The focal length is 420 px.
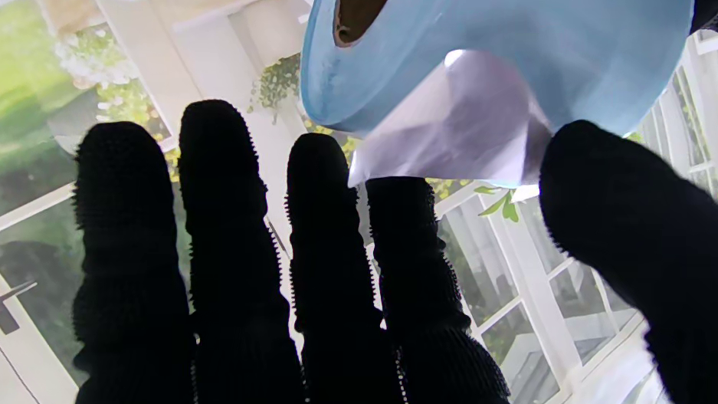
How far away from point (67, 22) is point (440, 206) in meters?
0.462

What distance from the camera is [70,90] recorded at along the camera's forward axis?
0.389 metres

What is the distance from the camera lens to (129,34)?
399mm

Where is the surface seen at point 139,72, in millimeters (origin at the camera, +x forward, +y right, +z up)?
(407, -225, 133)

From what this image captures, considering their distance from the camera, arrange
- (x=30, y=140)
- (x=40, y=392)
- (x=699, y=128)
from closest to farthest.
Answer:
(x=30, y=140) → (x=40, y=392) → (x=699, y=128)

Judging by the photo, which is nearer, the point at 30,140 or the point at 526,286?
the point at 30,140

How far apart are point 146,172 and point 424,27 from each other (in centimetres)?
6.4

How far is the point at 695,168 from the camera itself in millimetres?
817

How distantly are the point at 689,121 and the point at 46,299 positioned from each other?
3.355 ft

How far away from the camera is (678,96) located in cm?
76.1

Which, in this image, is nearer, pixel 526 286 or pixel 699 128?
pixel 526 286

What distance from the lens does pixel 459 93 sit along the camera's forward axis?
88 mm

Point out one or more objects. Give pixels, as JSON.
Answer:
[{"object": "white label", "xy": [454, 120]}]

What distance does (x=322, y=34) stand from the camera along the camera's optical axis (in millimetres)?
119

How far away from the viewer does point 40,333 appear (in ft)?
1.393

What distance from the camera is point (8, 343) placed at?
0.417 m

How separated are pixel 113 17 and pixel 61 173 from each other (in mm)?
166

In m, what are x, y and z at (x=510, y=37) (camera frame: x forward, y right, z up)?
(0.086, 0.031, 0.033)
